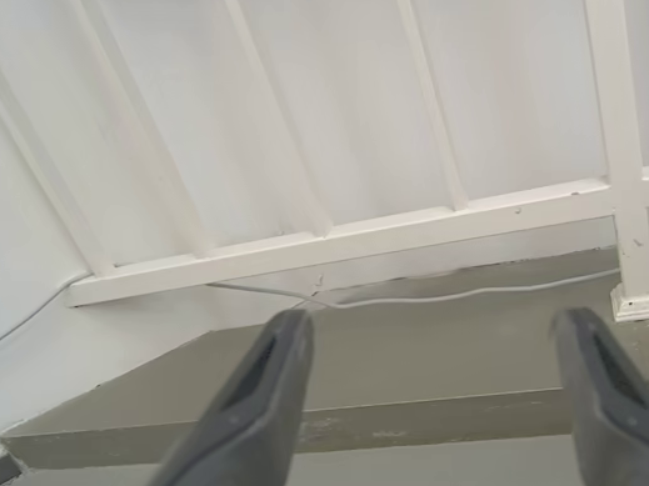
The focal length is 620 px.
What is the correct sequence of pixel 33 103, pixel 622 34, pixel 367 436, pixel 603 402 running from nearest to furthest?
pixel 603 402, pixel 622 34, pixel 367 436, pixel 33 103

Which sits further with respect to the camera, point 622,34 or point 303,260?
point 303,260

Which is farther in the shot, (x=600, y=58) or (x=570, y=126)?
(x=570, y=126)

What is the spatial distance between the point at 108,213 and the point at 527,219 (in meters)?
0.654

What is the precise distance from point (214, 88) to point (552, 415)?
29.23 inches

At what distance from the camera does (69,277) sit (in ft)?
3.363

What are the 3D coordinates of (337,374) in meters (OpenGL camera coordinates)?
(0.019, -0.185, -0.856)

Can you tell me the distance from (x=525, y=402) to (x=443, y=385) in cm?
10.6

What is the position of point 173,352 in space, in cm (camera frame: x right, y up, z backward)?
(-26.0, -19.4, -110.4)

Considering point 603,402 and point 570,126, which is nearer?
point 603,402

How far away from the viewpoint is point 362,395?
0.789 meters

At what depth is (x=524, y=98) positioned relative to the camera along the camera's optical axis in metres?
0.905

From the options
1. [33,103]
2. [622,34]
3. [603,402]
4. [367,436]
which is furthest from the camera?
[33,103]

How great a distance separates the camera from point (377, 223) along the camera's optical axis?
816 mm

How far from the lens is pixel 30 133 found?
936 mm

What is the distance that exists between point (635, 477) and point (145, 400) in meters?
0.992

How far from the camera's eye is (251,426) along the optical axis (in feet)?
0.272

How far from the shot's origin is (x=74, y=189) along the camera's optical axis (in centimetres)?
98.8

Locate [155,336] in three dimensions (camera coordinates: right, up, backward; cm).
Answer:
(-28.8, -16.5, -110.4)

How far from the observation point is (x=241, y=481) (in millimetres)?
79

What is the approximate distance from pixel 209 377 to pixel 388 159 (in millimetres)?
453

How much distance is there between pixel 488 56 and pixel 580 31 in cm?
13.4

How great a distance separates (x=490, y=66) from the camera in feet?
2.960
